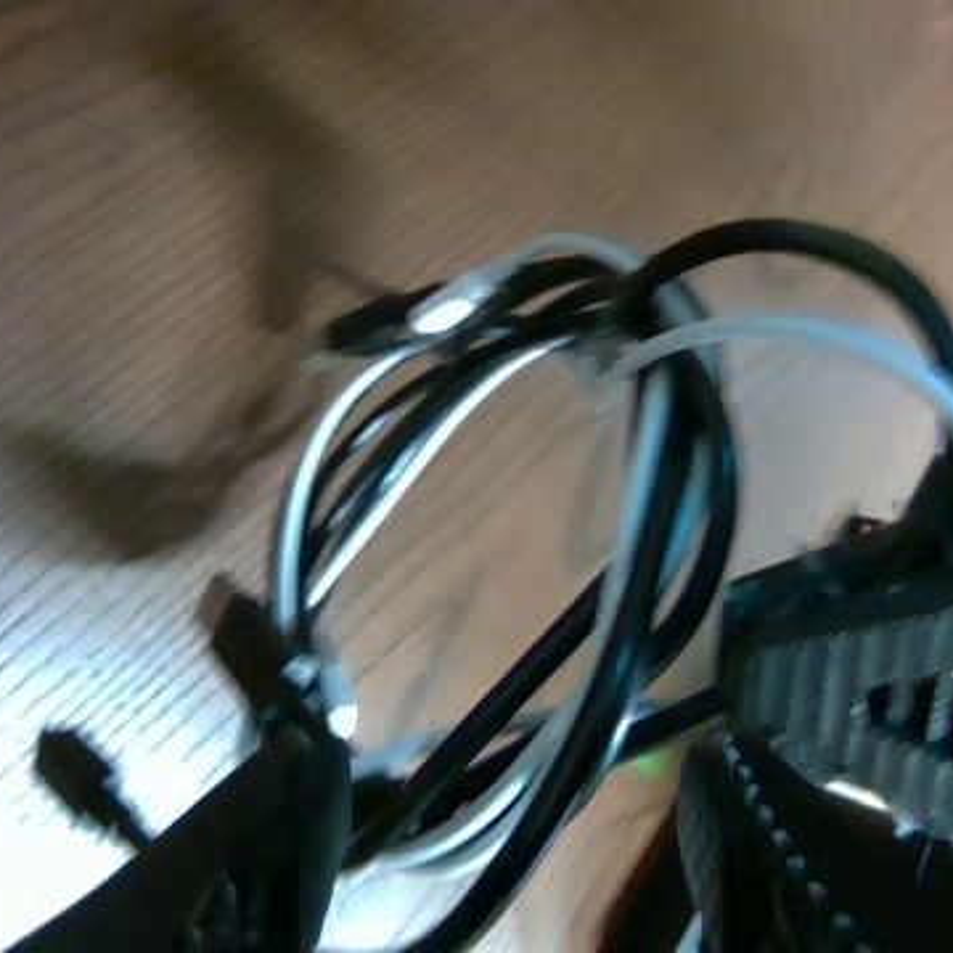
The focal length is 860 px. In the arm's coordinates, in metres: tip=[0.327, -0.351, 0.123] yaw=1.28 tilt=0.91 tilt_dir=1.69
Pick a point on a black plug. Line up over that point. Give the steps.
Black plug: at (72, 766)
Going straight down, the gripper lands at: (41, 580)
Error right in the image ≈ 0.004 m
Error up in the image ≈ -0.044 m
Image right, in the arm's axes = (cos(yaw), sin(yaw)) = (cos(1.28), sin(1.28)) = (0.287, 0.958)
Image up, in the arm's axes = (-sin(yaw), cos(yaw)) = (-0.958, 0.287)
Move = error right * image right + error up * image up = 0.004 * (0.287, 0.958) + (-0.044) * (-0.958, 0.287) = (0.043, -0.009) m
Goal = tip + move = (0.327, -0.351) + (0.043, -0.009) = (0.370, -0.360) m
Length of the move = sqrt(0.043^2 + (-0.009)^2) = 0.044 m
Lined up before moving (within 0.02 m)? 0.044 >= 0.02, so no
